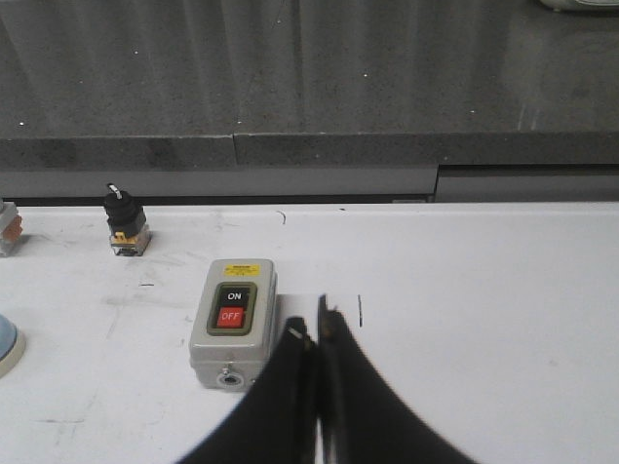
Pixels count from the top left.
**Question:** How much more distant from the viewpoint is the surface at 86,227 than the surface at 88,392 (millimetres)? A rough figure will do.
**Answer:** 163mm.

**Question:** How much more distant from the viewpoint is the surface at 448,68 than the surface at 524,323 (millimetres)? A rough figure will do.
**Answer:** 211mm.

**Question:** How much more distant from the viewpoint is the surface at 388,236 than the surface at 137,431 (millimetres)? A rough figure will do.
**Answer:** 160mm.

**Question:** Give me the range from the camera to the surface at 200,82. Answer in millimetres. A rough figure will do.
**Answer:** 619mm.

